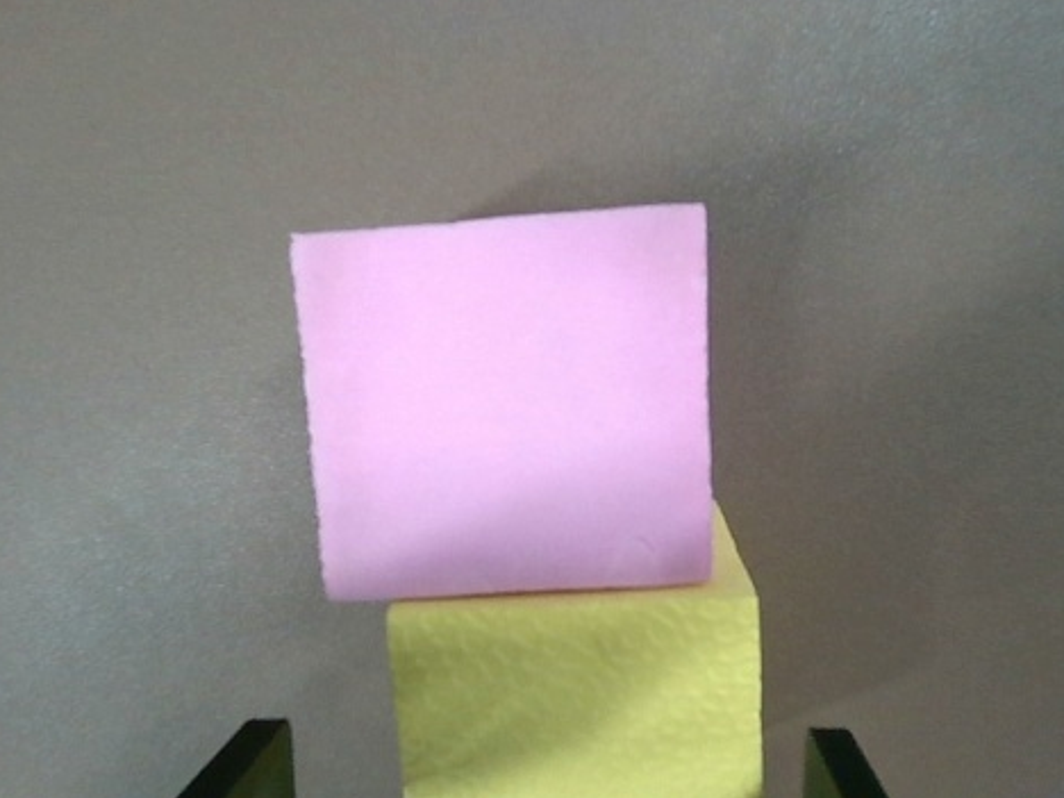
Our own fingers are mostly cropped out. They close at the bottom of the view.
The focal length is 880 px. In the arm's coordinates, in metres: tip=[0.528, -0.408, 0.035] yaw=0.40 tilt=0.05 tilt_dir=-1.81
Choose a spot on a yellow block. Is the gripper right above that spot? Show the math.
Yellow block: at (580, 758)
Spot straight below the gripper: (549, 772)
Offset right in the picture ≈ 0.007 m
Offset up in the picture ≈ 0.014 m
Picture right, in the arm's axes = (cos(yaw), sin(yaw)) = (cos(0.40), sin(0.40)) = (0.921, 0.389)
Picture up, in the arm's axes = (-sin(yaw), cos(yaw)) = (-0.389, 0.921)
Move = offset right × picture right + offset up × picture up = 0.007 × (0.921, 0.389) + 0.014 × (-0.389, 0.921) = (0.001, 0.016) m
Goal = tip + move = (0.528, -0.408) + (0.001, 0.016) = (0.529, -0.392) m
Length of the move = √(0.001² + 0.016²) = 0.016 m
Lined up (within 0.02 m)? 0.016 < 0.02, so yes
